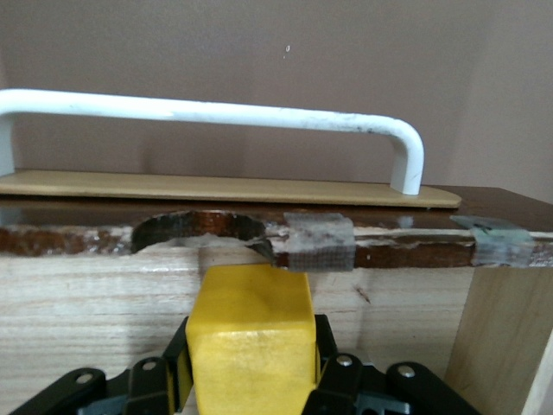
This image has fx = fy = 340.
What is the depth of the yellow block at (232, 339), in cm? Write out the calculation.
Physical size ≈ 4.8 cm
Edge pixels: (187, 339), (314, 339)
Apparent size = 314 − 187 = 127 px
Depth = focal length × physical size ÷ apparent size = 340 × 4.8 ÷ 127 = 12.9 cm
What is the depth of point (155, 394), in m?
0.093
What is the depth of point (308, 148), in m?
0.273
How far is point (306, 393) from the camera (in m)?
0.132
